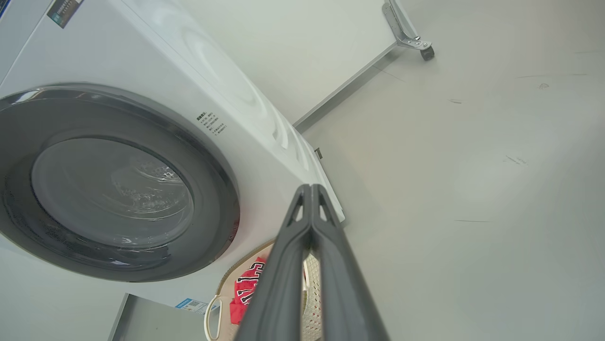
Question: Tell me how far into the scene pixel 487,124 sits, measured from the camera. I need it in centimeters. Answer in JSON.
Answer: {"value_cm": 55.3}

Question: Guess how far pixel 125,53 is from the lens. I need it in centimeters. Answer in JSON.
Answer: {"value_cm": 33.1}

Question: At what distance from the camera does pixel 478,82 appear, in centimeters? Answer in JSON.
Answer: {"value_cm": 64.7}

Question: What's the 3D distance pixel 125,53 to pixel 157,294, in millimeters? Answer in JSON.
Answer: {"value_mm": 617}

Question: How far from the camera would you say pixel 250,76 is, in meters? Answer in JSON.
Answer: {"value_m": 0.936}

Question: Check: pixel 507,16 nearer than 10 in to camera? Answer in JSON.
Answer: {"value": false}

